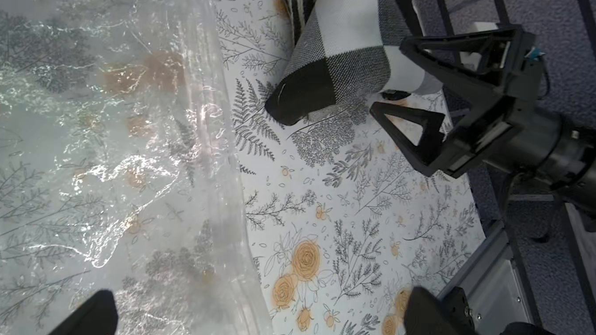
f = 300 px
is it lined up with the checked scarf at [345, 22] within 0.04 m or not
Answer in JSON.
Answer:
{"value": false}
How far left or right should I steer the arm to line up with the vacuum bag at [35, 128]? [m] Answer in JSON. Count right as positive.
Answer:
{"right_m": -0.165}
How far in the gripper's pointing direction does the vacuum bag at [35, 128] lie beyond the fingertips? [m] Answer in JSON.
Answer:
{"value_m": 0.138}
